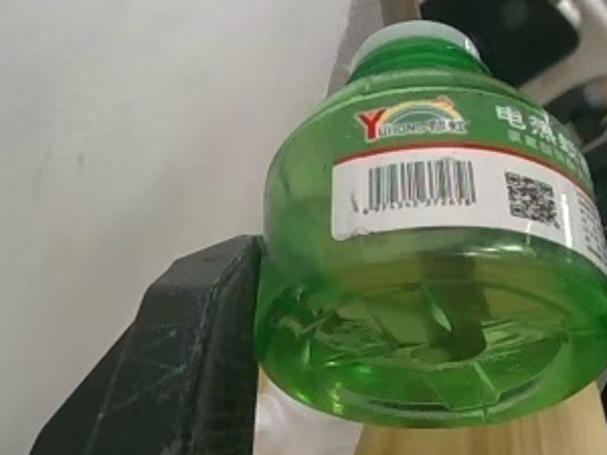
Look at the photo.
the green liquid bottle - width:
4.0cm
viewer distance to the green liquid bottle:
8.8cm
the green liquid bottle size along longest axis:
6.3cm
